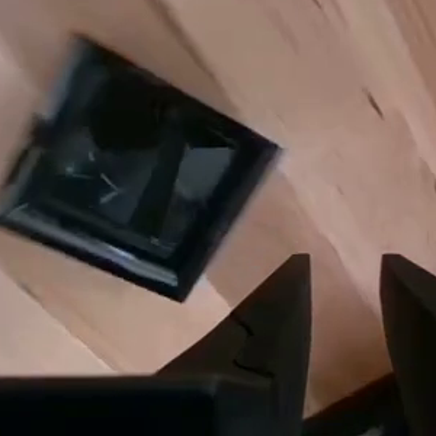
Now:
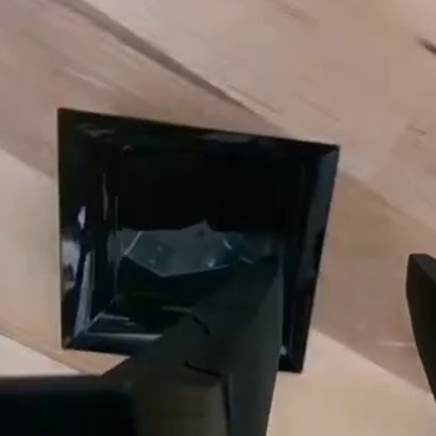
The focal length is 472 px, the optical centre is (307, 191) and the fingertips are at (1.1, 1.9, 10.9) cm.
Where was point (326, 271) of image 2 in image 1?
[233, 236]
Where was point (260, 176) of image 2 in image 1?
[214, 147]
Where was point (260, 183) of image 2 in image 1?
[212, 153]
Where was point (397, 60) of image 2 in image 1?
[344, 98]
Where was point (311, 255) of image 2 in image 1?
[227, 218]
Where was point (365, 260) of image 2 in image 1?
[262, 236]
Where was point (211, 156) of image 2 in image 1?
[183, 115]
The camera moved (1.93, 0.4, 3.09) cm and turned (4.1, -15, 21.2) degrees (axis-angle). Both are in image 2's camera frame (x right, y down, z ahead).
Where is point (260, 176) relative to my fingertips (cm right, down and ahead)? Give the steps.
In image 1: (214, 147)
Lens distortion: small
With the camera's turn undone = (214, 147) rotated by (-4.1, 15, -21.2) degrees = (333, 194)
Shift in x = 333 - 260 = 73 px
Pixels from centre = 333 - 307 = 26 px
Depth = (focal length * move right - pixels from centre * move ahead) / shift = (472 * 1.93 - 26 * 3.09) / 73 = (910.96 - 80.34) / 73 = 830.62 / 73 = 11.4 cm
Right of the camera = (x - centre x) * depth / focal length = (260 - 307) * 11.4 / 472 = -1.1 cm
Down from the camera = (y - centre y) * depth / focal length = (176 - 191) * 11.4 / 472 = -0.4 cm
Offset = (right, down, depth) - fingertips = (-1.1, -0.4, 11.4) - (1.1, 1.9, 10.9) = (-2.2, -2.3, 0.5) cm
Between the fingers? no
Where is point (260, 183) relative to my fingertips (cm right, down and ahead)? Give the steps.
In image 1: (212, 153)
Lens distortion: small
With the camera's turn undone = (212, 153) rotated by (-4.1, 15, -21.2) degrees = (333, 200)
Shift in x = 333 - 260 = 73 px
Pixels from centre = 333 - 307 = 26 px
Depth = (focal length * move right - pixels from centre * move ahead) / shift = (472 * 1.93 - 26 * 3.09) / 73 = (910.96 - 80.34) / 73 = 830.62 / 73 = 11.4 cm
Right of the camera = (x - centre x) * depth / focal length = (260 - 307) * 11.4 / 472 = -1.1 cm
Down from the camera = (y - centre y) * depth / focal length = (183 - 191) * 11.4 / 472 = -0.2 cm
Offset = (right, down, depth) - fingertips = (-1.1, -0.2, 11.4) - (1.1, 1.9, 10.9) = (-2.2, -2.1, 0.5) cm
Between the fingers? maybe
